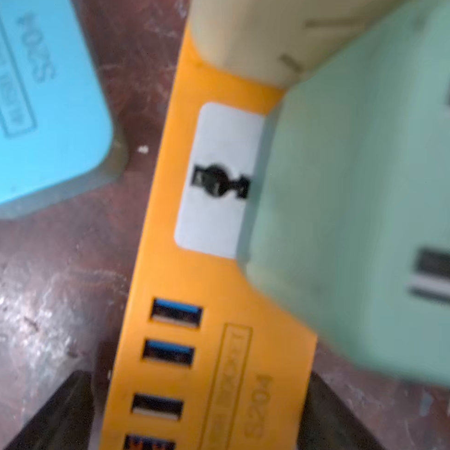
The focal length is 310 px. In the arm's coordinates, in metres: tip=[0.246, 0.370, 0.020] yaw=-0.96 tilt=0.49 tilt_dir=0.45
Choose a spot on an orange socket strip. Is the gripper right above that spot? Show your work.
Orange socket strip: pixel (216, 355)
Going straight down, the gripper lands at: (193, 384)
Gap right in the image ≈ 0.004 m
Gap up in the image ≈ 0.017 m
Image right, in the arm's axes = (cos(yaw), sin(yaw)) = (cos(-0.96), sin(-0.96)) = (0.574, -0.819)
Image up, in the arm's axes = (-sin(yaw), cos(yaw)) = (0.819, 0.574)
Move = gap right × image right + gap up × image up = 0.004 × (0.574, -0.819) + 0.017 × (0.819, 0.574) = (0.016, 0.006) m
Goal = tip + move = (0.246, 0.370) + (0.016, 0.006) = (0.262, 0.376) m
Distance to move = √(0.016² + 0.006²) = 0.017 m
Lined up (within 0.02 m)? 0.017 < 0.02, so yes
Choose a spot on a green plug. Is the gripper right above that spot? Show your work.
Green plug: pixel (410, 214)
Going straight down, the gripper lands at: (193, 384)
Gap right in the image ≈ 0.017 m
Gap up in the image ≈ 0.049 m
Image right, in the arm's axes = (cos(yaw), sin(yaw)) = (cos(-0.96), sin(-0.96)) = (0.574, -0.819)
Image up, in the arm's axes = (-sin(yaw), cos(yaw)) = (0.819, 0.574)
Move = gap right × image right + gap up × image up = 0.017 × (0.574, -0.819) + 0.049 × (0.819, 0.574) = (0.050, 0.014) m
Goal = tip + move = (0.246, 0.370) + (0.050, 0.014) = (0.296, 0.384) m
Distance to move = √(0.050² + 0.014²) = 0.052 m
Lined up (within 0.02 m)? 0.052 ≥ 0.02, so no
